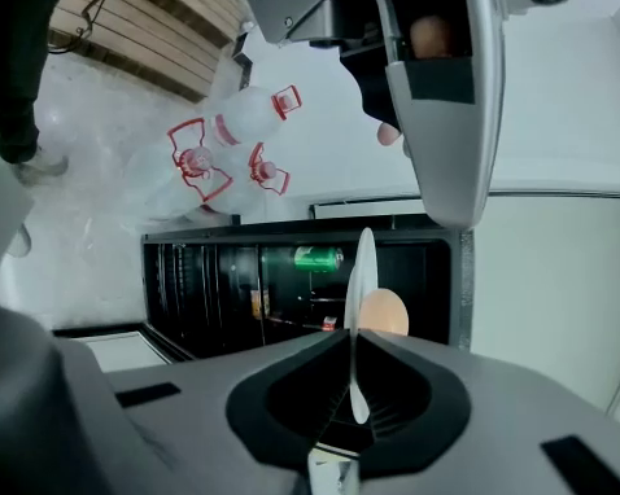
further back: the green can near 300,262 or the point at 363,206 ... The point at 363,206
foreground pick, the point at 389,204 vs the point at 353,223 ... The point at 353,223
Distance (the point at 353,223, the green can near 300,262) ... 0.235 metres
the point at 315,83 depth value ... 0.822 metres
